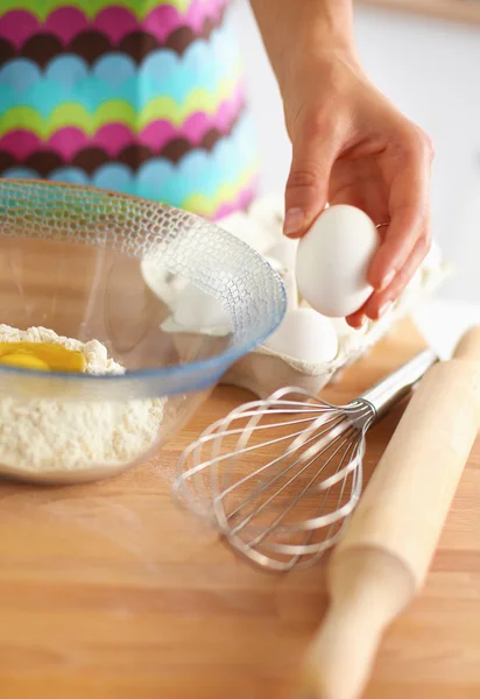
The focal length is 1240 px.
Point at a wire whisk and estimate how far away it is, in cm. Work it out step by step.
Pixel: (288, 468)
Edges: (211, 522), (437, 359)
Size in pixels = √((437 - 211)² + (522 - 359)²) = 279 px
True size ≈ 14.5 cm
Distance from the camera = focal length × true size / size in pixels = 1240 × 14.5 / 279 = 64.4 cm
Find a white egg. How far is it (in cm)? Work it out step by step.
Pixel: (337, 261)
Edges: (326, 315), (347, 205)
Size in pixels = √((347 - 326)² + (315 - 205)²) = 112 px
True size ≈ 5.8 cm
Distance from the camera = focal length × true size / size in pixels = 1240 × 5.8 / 112 = 64.2 cm
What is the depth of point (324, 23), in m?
0.75
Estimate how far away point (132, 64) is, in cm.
85.9
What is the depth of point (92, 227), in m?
0.71
